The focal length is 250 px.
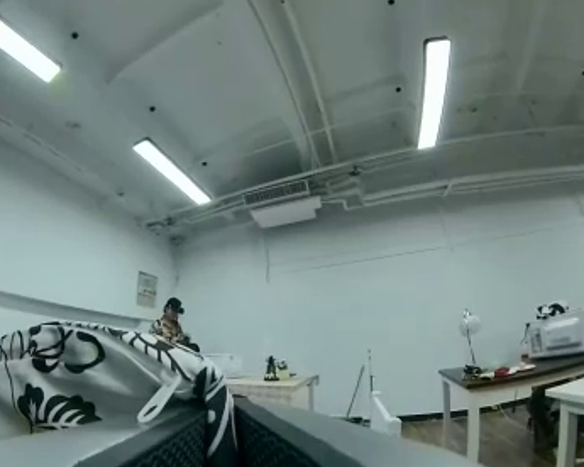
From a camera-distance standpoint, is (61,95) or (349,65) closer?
(61,95)

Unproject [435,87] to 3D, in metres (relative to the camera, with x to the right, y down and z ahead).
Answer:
(1.208, -1.191, 1.948)

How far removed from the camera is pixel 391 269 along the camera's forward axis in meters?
3.46

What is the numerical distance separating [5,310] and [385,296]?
175.72 inches

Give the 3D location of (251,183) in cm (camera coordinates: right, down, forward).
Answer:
(-60.5, -77.8, 390.5)

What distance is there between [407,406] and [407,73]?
151.51 inches

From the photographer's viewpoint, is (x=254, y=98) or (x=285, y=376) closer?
(x=285, y=376)

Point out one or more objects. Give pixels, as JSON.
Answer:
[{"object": "cushion", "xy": [49, 371]}]

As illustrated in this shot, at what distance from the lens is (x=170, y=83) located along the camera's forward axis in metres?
2.21

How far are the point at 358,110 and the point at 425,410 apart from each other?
3.70 metres

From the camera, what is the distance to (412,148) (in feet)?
9.26

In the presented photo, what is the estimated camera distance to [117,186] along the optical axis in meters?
2.81

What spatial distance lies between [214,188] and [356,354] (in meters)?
3.12

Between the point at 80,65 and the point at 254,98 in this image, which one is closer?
the point at 80,65

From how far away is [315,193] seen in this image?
3.53 m

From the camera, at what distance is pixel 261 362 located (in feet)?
10.92

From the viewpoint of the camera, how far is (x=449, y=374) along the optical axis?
5.221 ft

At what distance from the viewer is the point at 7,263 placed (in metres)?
1.53
